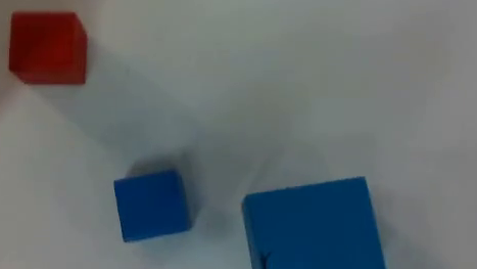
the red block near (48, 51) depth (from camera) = 28.4 cm
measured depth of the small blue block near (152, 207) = 27.0 cm
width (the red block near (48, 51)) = 3.6 cm
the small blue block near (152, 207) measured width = 2.9 cm
